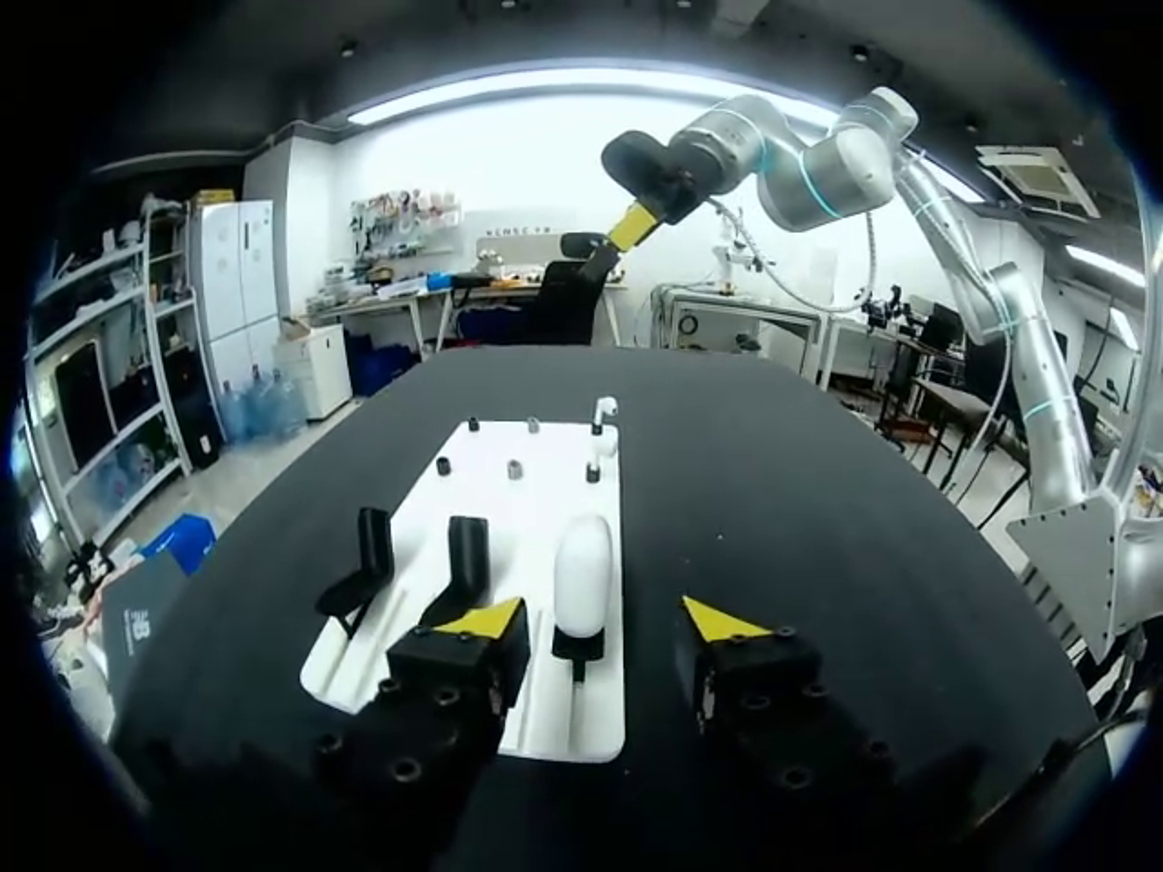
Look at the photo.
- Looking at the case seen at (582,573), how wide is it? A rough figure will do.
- about 23 millimeters
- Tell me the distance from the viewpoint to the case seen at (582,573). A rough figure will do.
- about 142 millimeters
